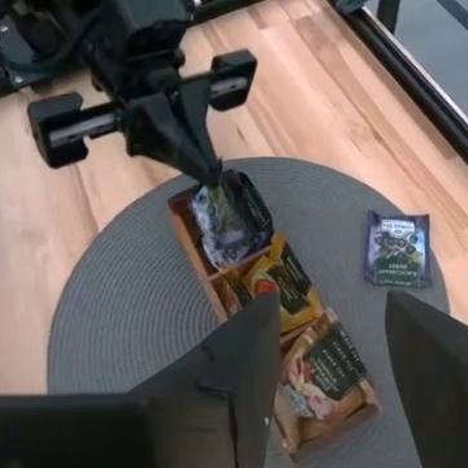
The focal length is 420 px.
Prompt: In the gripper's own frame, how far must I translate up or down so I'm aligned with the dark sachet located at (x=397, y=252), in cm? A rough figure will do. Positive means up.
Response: -10

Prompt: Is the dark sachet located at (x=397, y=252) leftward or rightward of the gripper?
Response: right

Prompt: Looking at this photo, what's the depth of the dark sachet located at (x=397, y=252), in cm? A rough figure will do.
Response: 41

